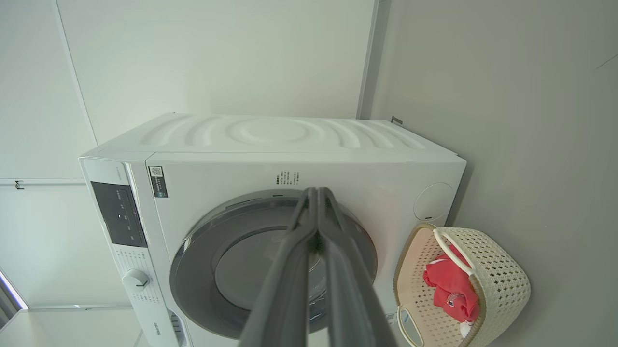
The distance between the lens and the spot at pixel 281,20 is 0.810m.
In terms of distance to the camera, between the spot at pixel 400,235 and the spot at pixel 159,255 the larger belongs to the spot at pixel 400,235.
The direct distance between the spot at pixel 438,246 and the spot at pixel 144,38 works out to 1.068m.
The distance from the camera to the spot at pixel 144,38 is 0.768m.
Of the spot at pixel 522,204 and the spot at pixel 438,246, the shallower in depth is the spot at pixel 522,204.
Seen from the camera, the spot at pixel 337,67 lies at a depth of 0.922m.
